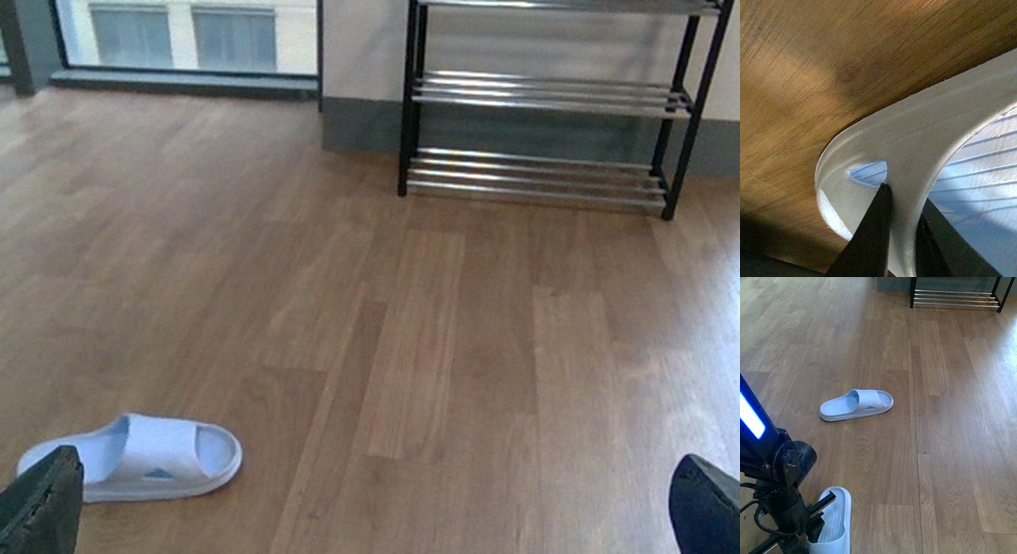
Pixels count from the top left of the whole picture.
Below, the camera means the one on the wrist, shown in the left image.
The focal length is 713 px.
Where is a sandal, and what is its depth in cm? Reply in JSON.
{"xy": [136, 458], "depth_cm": 70.9}
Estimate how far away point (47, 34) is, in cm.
202.8
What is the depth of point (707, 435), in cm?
82.5
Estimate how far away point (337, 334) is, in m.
1.009
